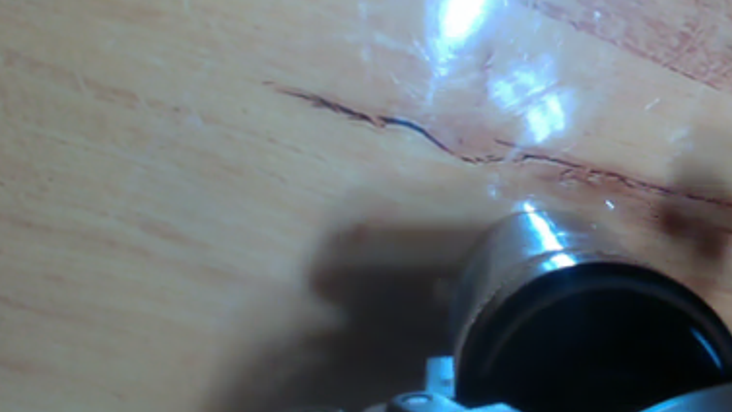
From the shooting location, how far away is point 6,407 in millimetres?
317

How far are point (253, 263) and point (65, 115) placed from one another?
0.08m

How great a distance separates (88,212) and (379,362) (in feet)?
0.36

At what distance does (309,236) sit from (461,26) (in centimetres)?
8.8

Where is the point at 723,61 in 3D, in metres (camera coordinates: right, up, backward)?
(0.120, 0.049, -0.285)

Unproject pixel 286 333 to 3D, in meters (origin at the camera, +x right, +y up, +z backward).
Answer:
(-0.027, -0.043, -0.307)

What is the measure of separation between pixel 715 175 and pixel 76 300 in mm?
221

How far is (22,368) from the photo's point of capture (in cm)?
31.5

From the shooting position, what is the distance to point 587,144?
29.2 centimetres

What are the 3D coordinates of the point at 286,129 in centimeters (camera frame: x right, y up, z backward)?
(-2.7, 2.6, -29.9)

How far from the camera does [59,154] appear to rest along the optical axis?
0.31 m

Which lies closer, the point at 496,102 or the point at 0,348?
the point at 496,102

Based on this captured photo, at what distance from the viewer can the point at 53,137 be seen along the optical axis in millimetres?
305

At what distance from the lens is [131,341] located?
12.26 inches

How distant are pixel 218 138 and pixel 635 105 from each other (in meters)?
0.14

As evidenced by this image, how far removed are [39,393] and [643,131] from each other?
224 millimetres

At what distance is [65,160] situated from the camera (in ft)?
1.00

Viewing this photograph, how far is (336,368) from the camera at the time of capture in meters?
0.31

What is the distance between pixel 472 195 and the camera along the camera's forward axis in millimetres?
297

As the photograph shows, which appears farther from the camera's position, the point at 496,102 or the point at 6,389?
the point at 6,389
